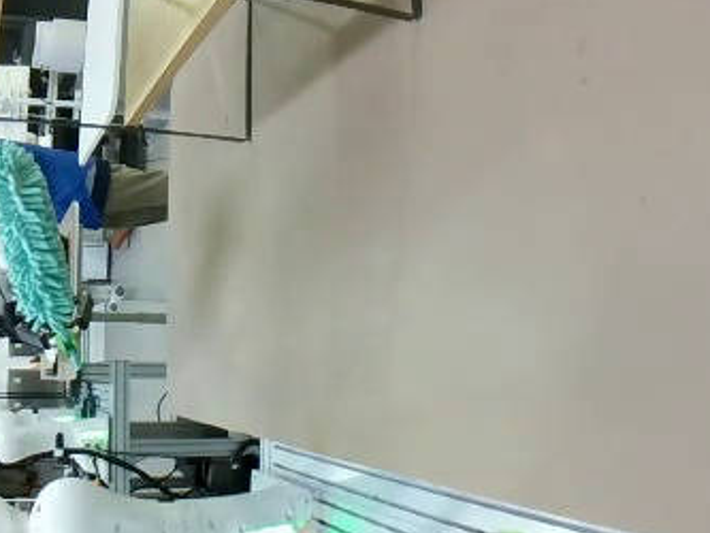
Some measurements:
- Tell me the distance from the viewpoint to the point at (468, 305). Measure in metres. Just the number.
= 0.553
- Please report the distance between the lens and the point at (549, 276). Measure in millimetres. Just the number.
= 481
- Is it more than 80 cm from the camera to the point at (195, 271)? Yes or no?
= yes
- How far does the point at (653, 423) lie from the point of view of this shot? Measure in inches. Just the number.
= 15.5
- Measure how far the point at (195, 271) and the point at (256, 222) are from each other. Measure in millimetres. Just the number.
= 263
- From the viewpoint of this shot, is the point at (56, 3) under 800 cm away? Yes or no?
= yes
